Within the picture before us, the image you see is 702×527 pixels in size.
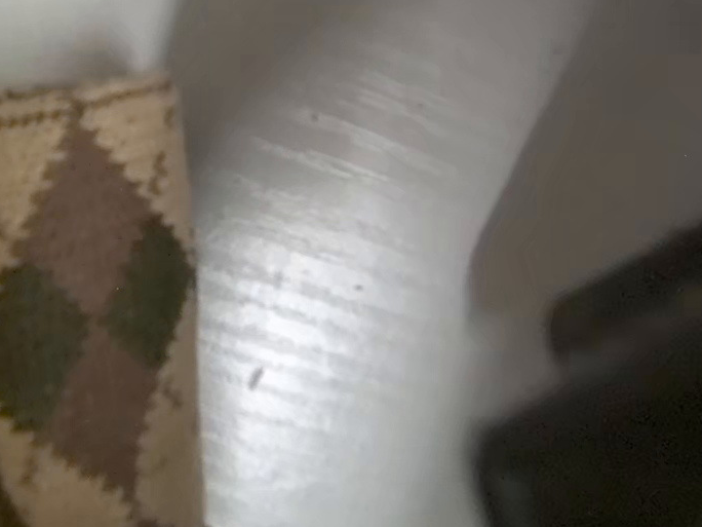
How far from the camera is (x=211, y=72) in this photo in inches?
3.57

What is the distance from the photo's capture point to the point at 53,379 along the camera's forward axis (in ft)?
0.218

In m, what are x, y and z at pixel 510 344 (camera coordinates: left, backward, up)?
(-0.023, -0.121, -0.011)

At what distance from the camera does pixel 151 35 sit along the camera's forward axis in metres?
0.086

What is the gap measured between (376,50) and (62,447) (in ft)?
0.212

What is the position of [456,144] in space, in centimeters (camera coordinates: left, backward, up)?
(-1.4, -10.8, 1.7)

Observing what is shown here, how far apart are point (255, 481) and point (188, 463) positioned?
0.034m

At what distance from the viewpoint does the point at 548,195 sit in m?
0.116

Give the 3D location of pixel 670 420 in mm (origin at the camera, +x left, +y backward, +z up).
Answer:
(-21, -58, -10)

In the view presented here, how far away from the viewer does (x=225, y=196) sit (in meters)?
0.096

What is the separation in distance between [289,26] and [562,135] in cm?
4.5

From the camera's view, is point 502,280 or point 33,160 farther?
point 502,280

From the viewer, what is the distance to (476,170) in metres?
0.111

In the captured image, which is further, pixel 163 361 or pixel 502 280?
pixel 502 280

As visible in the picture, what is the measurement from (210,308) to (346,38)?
0.041 metres

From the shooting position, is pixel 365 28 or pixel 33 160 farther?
pixel 365 28

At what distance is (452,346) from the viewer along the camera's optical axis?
0.384 ft

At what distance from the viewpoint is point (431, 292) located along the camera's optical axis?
0.113m

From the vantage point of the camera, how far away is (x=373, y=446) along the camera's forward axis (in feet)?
0.381
